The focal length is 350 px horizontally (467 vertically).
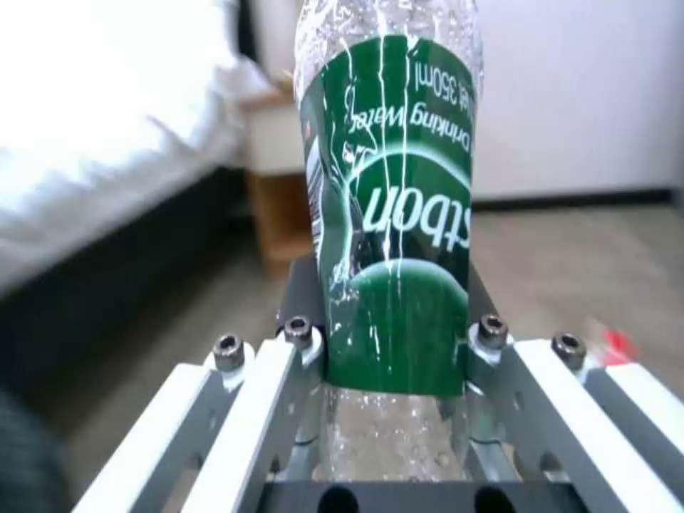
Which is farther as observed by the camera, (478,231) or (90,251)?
(478,231)

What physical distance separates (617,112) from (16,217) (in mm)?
1458

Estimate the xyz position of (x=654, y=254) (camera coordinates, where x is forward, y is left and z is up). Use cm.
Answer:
(91.0, -82.7, 0.5)

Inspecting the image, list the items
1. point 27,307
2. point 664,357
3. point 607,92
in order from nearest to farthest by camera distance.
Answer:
point 27,307 < point 664,357 < point 607,92

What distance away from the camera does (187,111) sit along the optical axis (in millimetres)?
787

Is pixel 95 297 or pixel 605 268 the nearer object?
pixel 95 297

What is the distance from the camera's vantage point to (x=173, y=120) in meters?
0.776

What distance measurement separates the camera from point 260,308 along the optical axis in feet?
3.403

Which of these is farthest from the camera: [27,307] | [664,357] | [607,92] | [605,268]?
[607,92]

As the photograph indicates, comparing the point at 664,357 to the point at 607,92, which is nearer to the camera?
the point at 664,357

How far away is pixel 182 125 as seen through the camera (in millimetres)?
789

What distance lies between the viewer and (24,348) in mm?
577

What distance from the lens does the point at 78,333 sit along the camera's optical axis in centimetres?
66.5

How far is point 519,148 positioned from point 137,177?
1123mm

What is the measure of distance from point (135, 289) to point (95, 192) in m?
0.211

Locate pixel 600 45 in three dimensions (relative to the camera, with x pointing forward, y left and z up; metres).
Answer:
(1.005, -0.757, 0.467)

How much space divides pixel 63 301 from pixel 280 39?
978 millimetres

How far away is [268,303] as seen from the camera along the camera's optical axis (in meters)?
1.049

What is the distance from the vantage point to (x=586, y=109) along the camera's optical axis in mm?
1065

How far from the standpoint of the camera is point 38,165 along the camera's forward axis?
21.67 inches

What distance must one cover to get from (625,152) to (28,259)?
149.6cm

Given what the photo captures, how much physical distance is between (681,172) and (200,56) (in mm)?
1347

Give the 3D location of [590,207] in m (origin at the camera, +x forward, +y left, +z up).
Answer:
(1.148, -0.828, 0.125)
